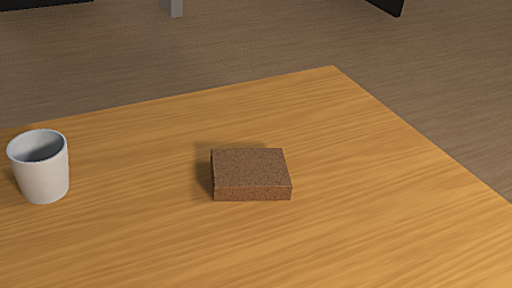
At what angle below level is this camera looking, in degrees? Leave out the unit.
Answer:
37
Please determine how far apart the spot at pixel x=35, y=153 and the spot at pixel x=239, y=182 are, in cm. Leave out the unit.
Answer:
26.4
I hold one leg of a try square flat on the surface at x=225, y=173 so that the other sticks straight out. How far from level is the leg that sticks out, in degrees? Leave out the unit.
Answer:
90
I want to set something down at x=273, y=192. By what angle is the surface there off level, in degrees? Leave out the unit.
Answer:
90
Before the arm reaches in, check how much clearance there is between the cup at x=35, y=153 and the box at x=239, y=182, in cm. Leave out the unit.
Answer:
18.2
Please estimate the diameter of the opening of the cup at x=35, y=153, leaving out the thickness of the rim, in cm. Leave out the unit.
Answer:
6.4
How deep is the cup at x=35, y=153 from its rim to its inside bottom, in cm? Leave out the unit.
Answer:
6.8
